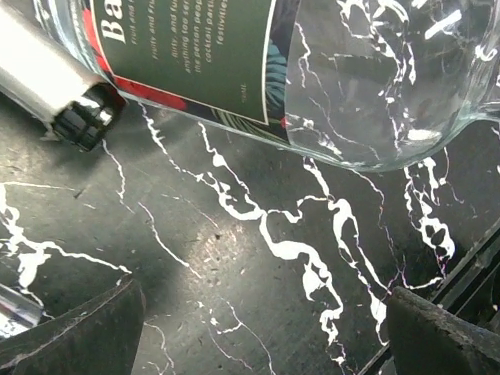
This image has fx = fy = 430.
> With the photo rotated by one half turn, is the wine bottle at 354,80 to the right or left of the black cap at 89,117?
left
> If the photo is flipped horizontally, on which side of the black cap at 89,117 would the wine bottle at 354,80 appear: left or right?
left
